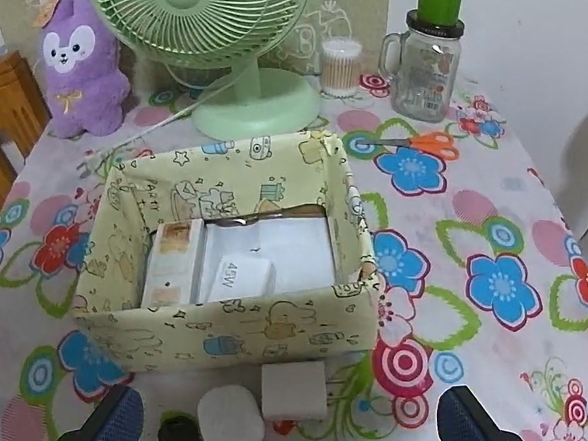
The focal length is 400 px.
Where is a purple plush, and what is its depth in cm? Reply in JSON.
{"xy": [81, 64], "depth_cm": 42.4}
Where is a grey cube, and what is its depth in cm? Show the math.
Location: (293, 389)
Endpoints: (261, 393), (326, 390)
Span in the image = sqrt((326 - 261)^2 + (393 - 390)^2) = 65 px
True span: about 4.6 cm
Depth = focal length * true span / span in the image = 400 * 4.6 / 65 = 28.3 cm
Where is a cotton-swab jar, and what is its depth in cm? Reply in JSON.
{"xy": [342, 67], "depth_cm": 48.1}
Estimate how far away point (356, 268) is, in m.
0.262
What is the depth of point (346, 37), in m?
0.486
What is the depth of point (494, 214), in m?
0.391
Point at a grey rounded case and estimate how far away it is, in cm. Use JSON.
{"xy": [231, 419], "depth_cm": 27.0}
